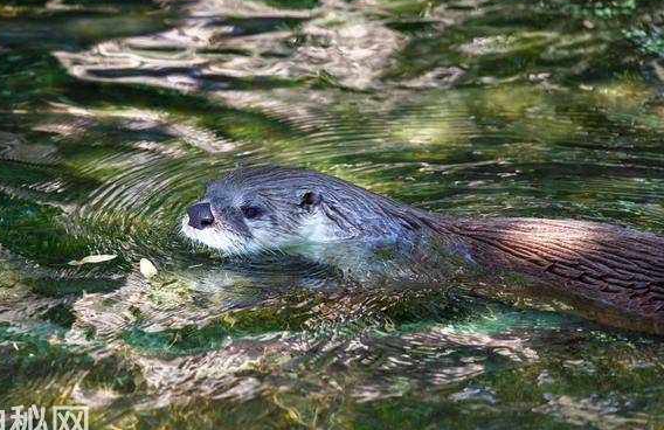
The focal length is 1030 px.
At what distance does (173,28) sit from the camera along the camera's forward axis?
8.41 meters

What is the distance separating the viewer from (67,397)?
3.70 metres

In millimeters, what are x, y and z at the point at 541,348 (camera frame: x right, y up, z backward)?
(824, -525, -4022)

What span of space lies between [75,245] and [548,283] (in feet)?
7.48

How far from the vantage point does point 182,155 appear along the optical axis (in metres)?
6.23

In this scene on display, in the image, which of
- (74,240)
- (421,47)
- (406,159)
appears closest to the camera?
(74,240)

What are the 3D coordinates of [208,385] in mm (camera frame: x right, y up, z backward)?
(-449, -619, -3723)

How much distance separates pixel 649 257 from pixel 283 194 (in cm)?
173

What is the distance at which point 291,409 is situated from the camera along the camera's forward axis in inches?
141

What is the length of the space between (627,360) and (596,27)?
16.3 feet

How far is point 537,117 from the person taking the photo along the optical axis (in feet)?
21.9

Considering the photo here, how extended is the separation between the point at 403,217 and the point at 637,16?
4457 millimetres

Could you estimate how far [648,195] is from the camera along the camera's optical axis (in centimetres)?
540

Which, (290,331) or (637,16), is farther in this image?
(637,16)

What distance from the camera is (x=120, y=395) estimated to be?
3695 mm

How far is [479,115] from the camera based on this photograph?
6.75m

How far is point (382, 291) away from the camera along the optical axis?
4.60 meters

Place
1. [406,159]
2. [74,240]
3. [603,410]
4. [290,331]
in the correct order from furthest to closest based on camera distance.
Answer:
[406,159] → [74,240] → [290,331] → [603,410]

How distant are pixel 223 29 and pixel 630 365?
5.42 meters

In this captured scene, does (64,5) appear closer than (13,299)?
No

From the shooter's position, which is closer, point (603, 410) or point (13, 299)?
point (603, 410)

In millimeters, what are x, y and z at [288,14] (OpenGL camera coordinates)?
(-374, 1708, -8750)

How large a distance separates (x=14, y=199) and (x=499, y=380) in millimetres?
3017
